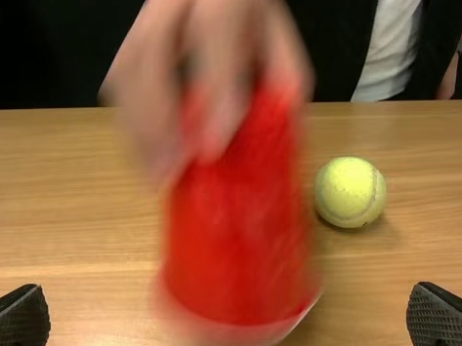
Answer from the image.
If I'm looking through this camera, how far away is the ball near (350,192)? 0.314m.
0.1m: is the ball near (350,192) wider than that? No.
